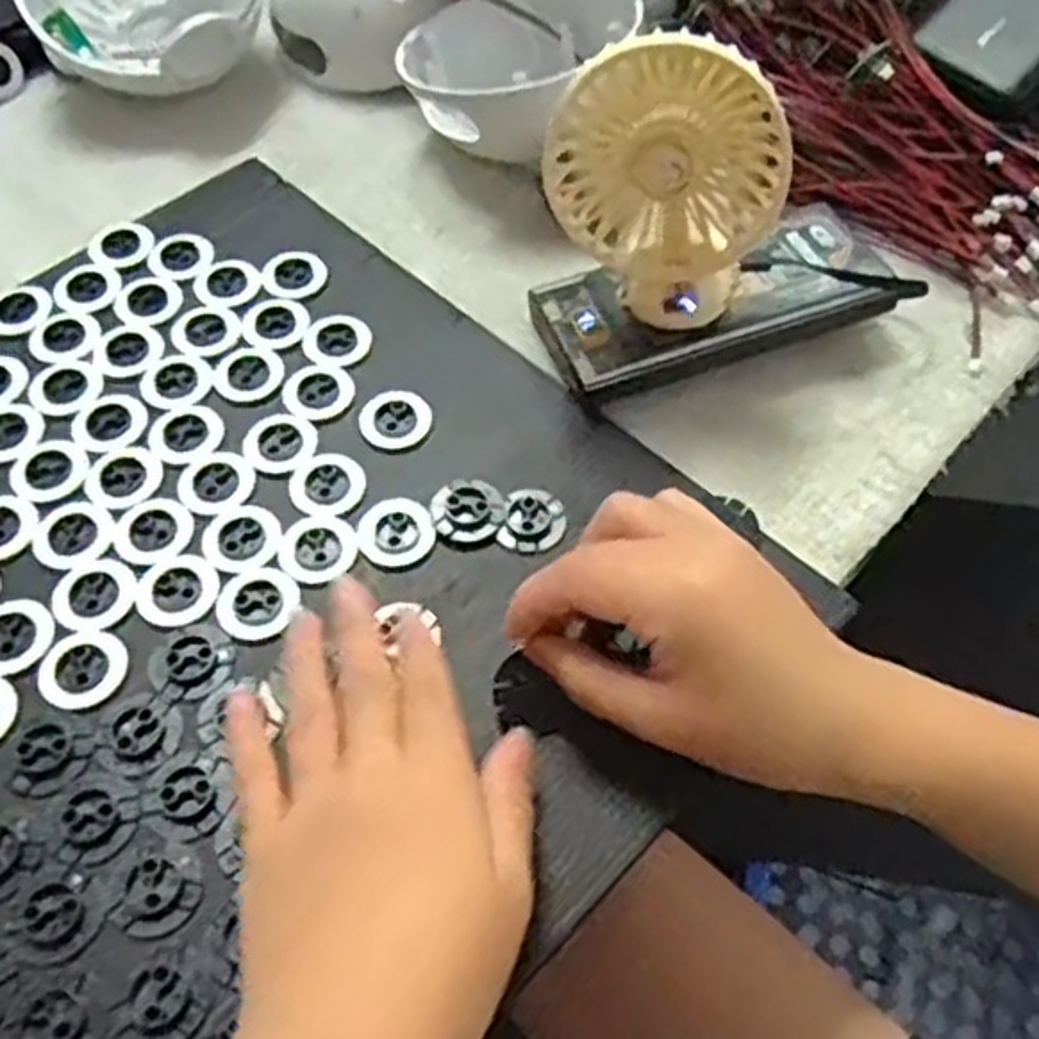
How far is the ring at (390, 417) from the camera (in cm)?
44.4
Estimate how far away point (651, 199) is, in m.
0.401
